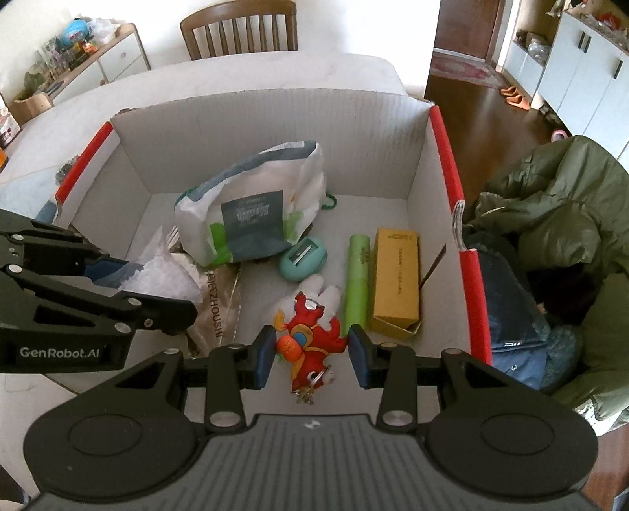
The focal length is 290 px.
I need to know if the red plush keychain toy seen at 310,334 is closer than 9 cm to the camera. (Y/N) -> N
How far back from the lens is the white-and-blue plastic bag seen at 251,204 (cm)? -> 17.9
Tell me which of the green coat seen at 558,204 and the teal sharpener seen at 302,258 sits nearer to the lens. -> teal sharpener
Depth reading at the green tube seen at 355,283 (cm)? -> 21.0
